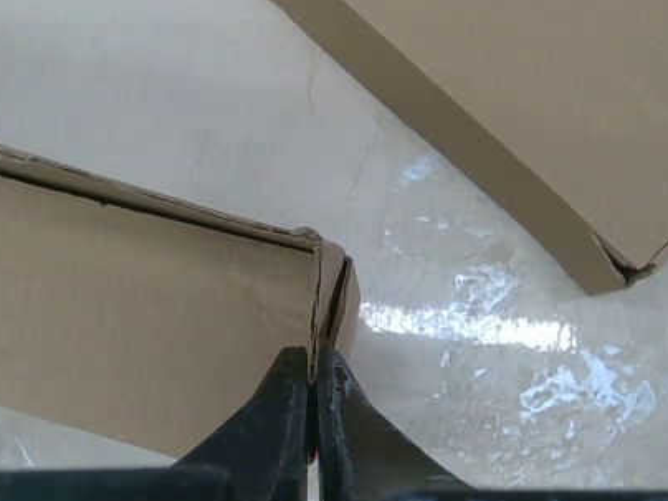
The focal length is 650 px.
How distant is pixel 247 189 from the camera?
1.188 feet

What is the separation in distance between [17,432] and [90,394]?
0.686 ft

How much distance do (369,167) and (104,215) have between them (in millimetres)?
198

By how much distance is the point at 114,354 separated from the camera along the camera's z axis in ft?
0.584

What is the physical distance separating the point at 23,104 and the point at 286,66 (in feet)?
0.510

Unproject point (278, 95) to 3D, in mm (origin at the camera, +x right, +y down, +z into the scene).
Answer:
(-31, -87, 369)

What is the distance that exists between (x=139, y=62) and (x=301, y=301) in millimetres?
260

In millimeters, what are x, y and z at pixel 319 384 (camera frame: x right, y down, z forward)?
(-3, 25, 118)

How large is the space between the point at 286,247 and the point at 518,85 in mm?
170

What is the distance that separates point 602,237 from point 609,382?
9.4cm

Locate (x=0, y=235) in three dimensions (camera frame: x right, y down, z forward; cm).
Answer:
(-9.7, -0.4, 18.7)

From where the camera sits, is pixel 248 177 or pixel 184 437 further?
pixel 248 177

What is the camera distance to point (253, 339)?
17.3cm

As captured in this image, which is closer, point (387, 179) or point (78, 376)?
point (78, 376)

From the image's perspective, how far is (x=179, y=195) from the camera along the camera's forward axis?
36.4 cm

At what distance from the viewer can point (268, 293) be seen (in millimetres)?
173

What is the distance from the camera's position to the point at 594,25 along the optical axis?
0.299 metres

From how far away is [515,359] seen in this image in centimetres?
33.9

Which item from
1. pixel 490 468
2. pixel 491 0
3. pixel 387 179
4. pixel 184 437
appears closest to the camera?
pixel 184 437

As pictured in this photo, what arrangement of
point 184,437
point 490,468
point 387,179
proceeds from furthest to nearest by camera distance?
point 387,179
point 490,468
point 184,437

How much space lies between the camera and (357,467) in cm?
7.9

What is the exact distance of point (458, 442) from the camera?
1.096 feet

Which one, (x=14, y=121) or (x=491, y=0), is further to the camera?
(x=14, y=121)
